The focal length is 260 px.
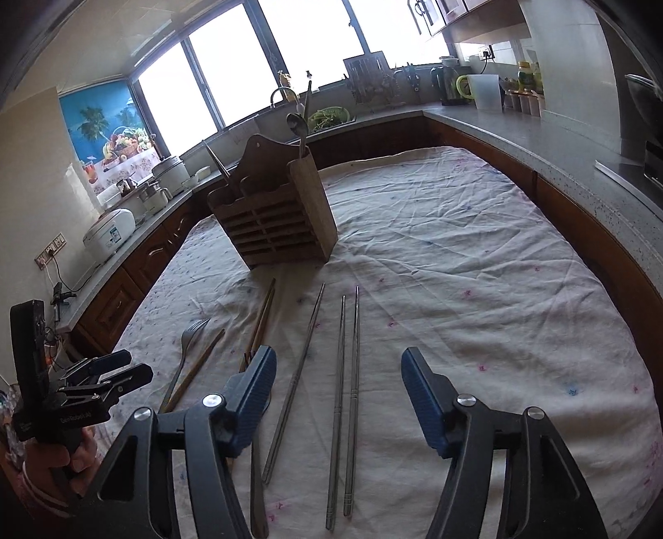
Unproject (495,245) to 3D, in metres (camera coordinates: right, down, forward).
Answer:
(0.186, -0.046, 0.255)

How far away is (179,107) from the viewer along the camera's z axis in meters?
1.550

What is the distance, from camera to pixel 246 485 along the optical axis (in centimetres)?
14.8

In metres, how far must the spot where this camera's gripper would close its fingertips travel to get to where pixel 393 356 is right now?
0.091

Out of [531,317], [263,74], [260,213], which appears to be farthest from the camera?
[263,74]

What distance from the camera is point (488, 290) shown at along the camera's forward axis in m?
0.215

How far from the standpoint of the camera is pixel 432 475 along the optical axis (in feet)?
0.399

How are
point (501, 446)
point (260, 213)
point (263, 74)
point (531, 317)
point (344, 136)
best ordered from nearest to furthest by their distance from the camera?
point (501, 446) < point (531, 317) < point (260, 213) < point (344, 136) < point (263, 74)

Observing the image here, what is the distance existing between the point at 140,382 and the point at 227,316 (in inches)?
6.52

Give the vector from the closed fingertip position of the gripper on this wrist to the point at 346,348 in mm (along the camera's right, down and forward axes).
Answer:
(7, 21, 97)

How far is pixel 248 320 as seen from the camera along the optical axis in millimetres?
300

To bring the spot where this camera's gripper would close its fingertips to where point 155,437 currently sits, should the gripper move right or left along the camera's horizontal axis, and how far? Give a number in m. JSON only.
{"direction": "left", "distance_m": 0.057}

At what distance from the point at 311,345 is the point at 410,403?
0.111 m

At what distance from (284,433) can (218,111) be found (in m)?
2.364

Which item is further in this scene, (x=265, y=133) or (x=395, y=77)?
(x=265, y=133)

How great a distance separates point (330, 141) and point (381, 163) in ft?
2.522

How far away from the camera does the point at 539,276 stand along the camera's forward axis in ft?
0.652

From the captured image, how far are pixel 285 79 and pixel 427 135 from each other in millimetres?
1101

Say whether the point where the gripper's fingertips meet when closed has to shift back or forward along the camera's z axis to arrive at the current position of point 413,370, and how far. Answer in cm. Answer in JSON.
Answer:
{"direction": "back", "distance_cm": 3.2}

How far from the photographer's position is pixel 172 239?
1.201m

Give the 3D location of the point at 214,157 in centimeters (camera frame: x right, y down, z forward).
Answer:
(-19.5, -20.3, 33.7)

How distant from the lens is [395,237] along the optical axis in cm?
32.9

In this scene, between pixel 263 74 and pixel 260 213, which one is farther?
pixel 263 74

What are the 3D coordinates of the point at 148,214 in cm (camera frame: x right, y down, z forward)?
(-125.8, -46.6, 132.1)

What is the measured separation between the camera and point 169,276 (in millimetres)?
514

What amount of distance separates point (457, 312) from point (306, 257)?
214mm

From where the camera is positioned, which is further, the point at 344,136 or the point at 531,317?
the point at 344,136
